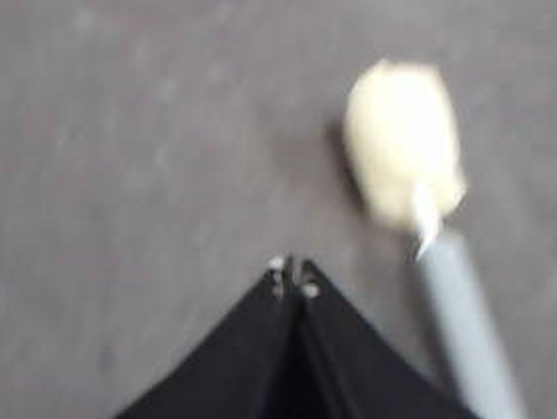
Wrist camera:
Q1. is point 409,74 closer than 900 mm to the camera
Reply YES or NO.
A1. YES

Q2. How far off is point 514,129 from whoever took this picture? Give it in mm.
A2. 578

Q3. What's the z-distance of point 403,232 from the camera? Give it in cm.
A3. 44.2

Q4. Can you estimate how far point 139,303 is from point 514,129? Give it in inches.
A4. 12.6

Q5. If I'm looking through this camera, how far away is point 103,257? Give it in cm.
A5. 36.3

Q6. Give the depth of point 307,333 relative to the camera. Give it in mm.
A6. 109

